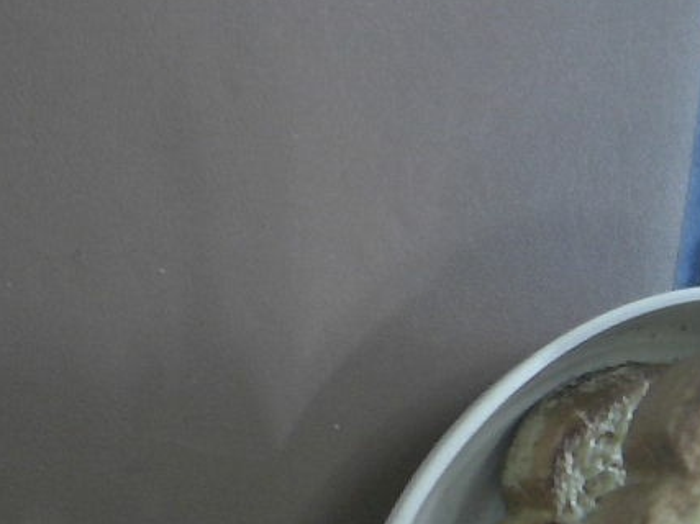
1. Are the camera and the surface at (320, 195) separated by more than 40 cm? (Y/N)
N
